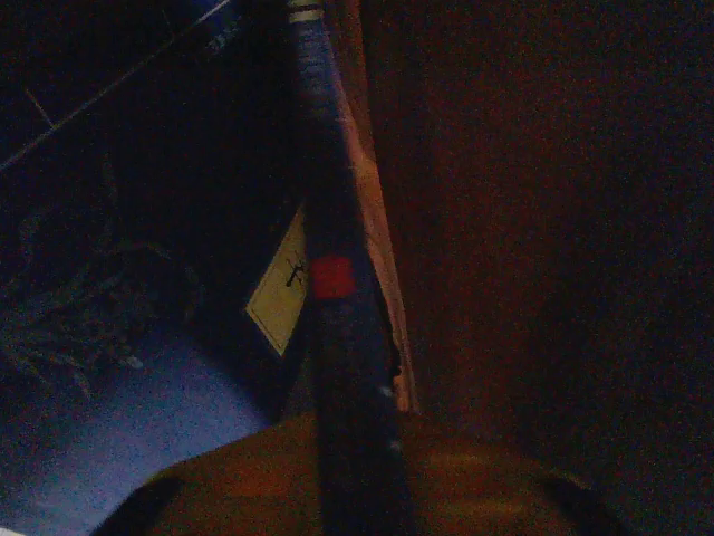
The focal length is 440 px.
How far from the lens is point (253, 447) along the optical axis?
2.95 inches

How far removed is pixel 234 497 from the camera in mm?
62

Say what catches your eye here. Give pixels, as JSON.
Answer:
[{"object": "pale yellow label", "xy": [279, 294]}, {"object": "small red square", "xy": [331, 276]}]

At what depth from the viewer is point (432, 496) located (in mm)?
61

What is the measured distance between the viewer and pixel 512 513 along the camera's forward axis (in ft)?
0.193

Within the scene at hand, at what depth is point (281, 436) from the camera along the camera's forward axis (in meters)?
0.078

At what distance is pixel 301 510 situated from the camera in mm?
58

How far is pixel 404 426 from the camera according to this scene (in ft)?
0.268

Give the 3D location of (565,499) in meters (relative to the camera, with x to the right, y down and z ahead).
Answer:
(0.029, 0.031, 0.060)

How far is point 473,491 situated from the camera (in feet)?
0.205

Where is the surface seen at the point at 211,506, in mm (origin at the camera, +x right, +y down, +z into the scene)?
(-20, 32, 60)
